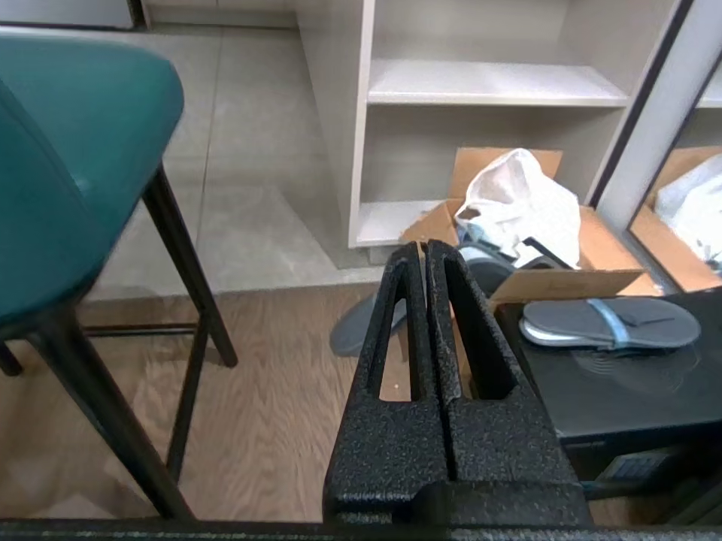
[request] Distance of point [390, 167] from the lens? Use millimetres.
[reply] The camera is 1331 mm from point [390, 167].
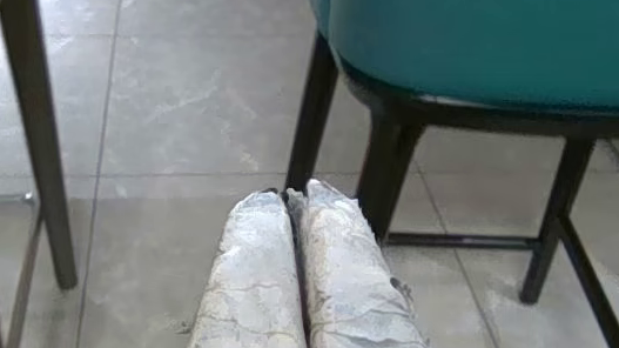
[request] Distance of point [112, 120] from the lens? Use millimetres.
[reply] The camera is 1514 mm from point [112, 120].
